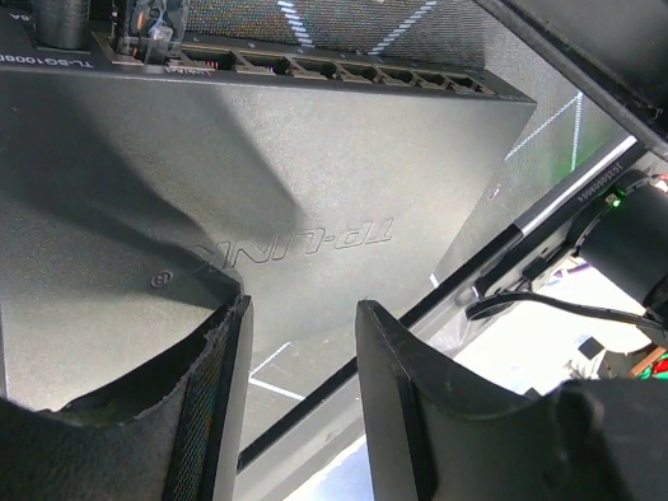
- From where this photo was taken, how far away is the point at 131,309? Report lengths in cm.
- Approximately 12.5 centimetres.
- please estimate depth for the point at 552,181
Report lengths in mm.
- Looks like 291 millimetres.
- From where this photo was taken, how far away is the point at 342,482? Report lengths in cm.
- Depth: 48.6 centimetres.
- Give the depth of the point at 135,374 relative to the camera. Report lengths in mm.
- Maybe 86 millimetres.
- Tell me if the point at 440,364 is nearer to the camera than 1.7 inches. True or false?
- false
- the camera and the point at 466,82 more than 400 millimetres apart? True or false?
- false
